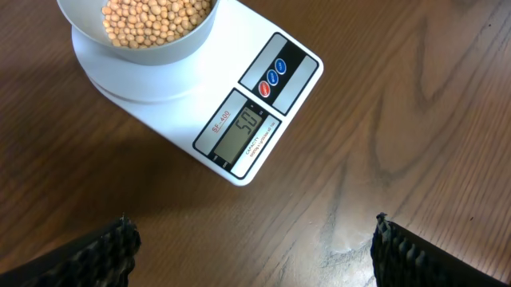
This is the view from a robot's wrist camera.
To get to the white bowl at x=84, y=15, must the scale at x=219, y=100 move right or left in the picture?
left
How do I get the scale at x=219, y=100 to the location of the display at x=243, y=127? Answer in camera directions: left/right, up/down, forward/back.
2.2 cm to the right, 2.5 cm down, 0.1 cm forward
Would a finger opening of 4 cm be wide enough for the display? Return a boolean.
true
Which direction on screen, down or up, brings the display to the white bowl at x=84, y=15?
up
